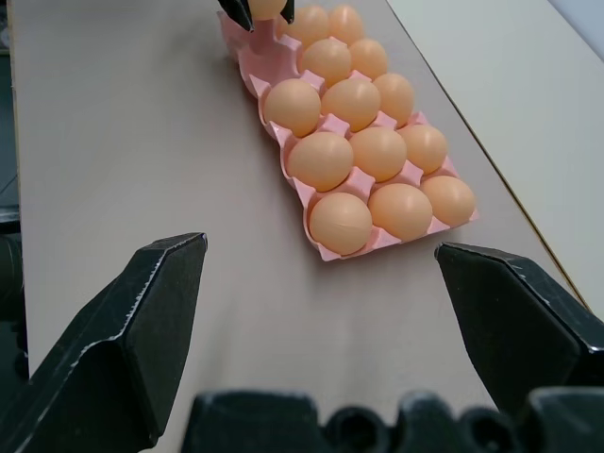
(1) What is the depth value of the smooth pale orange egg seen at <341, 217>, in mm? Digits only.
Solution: 219
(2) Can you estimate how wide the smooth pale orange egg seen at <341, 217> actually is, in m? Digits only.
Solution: 0.04
